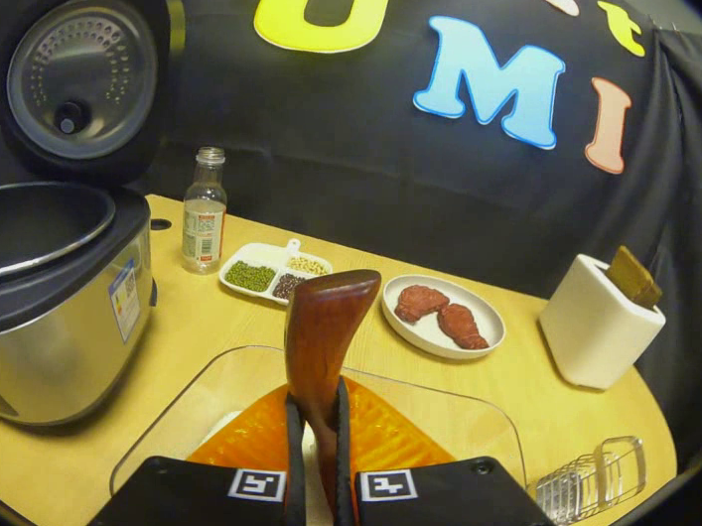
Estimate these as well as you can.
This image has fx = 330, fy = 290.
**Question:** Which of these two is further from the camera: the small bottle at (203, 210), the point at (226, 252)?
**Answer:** point at (226, 252)

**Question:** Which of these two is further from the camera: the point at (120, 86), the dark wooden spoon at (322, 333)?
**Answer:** point at (120, 86)

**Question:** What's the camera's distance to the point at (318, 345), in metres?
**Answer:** 0.100

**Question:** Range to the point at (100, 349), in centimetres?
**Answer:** 16.5

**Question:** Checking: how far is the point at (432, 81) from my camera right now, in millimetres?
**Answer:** 599

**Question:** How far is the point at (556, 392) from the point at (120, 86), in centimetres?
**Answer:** 66.0

